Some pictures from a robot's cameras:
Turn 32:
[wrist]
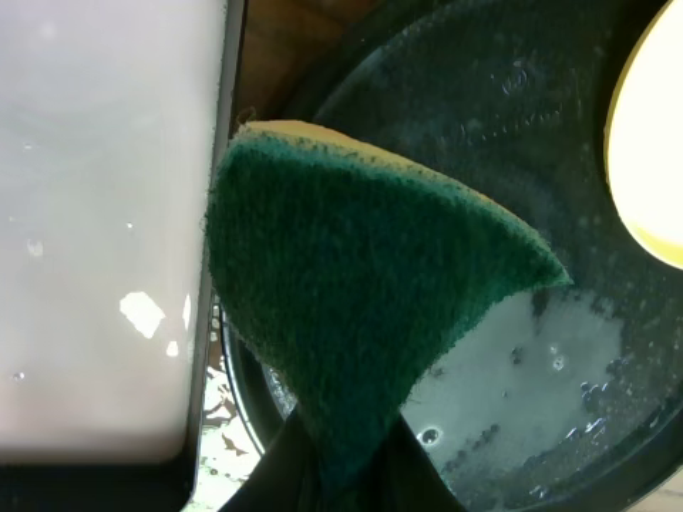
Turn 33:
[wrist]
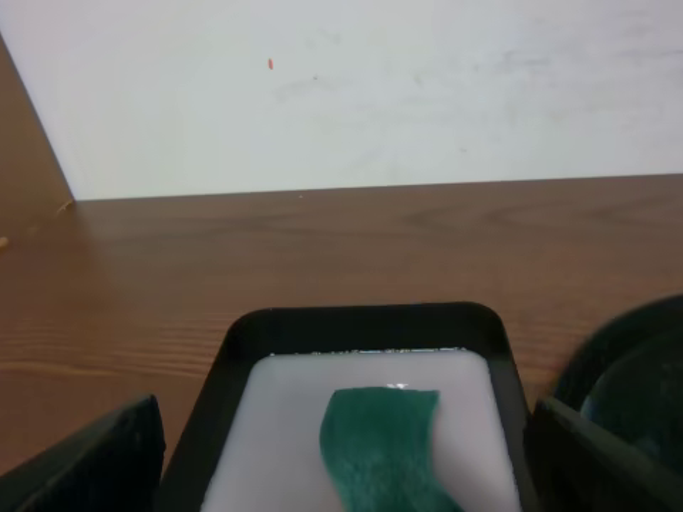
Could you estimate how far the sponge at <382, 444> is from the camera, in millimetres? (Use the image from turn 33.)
roughly 247 millimetres
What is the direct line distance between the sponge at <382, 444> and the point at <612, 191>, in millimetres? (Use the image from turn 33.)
roughly 440 millimetres
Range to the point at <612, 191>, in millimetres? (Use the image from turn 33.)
roughly 527 millimetres
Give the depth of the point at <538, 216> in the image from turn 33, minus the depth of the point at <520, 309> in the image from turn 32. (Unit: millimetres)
222 millimetres
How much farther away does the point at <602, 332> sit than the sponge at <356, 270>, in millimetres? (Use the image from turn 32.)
roughly 218 millimetres
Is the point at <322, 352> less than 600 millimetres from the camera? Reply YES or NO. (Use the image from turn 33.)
YES
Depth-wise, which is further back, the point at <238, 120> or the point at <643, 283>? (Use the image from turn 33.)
the point at <238, 120>
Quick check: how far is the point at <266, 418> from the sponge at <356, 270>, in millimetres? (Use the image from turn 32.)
roughly 193 millimetres
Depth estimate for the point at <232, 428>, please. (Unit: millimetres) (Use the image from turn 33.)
roughly 298 millimetres
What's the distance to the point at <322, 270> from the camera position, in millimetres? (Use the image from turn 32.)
roughly 74 millimetres
